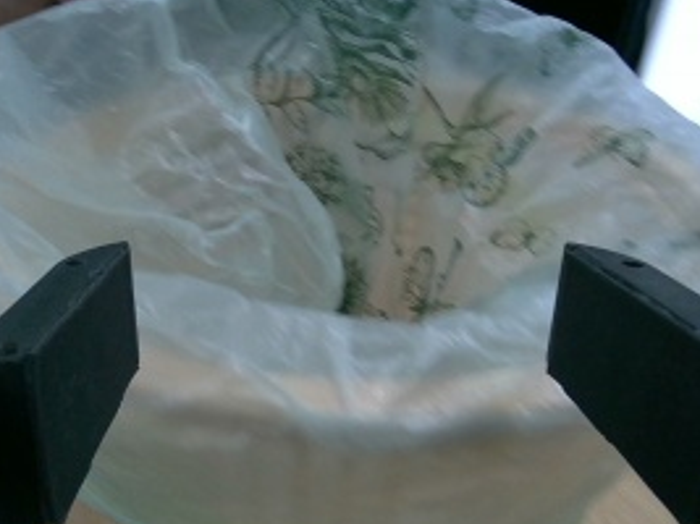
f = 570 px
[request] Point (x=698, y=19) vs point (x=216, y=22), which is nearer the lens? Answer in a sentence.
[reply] Of point (x=698, y=19) and point (x=216, y=22), the lower depth value goes to point (x=216, y=22).
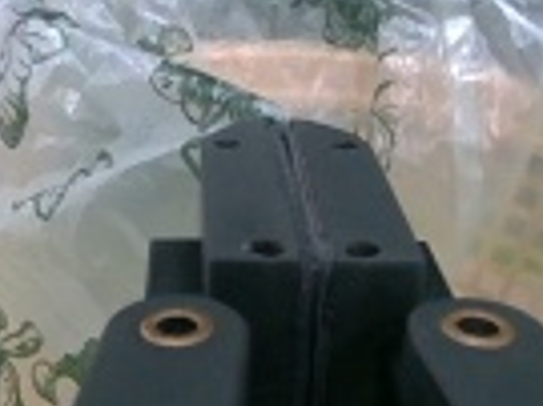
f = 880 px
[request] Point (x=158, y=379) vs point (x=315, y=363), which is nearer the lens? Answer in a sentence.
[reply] Of point (x=158, y=379) and point (x=315, y=363), the lower depth value goes to point (x=158, y=379).
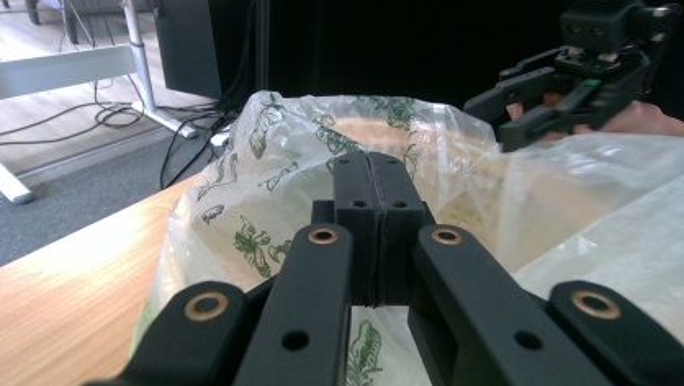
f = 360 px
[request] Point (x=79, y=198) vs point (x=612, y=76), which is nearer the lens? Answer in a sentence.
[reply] Of point (x=79, y=198) and point (x=612, y=76), the lower depth value goes to point (x=612, y=76).
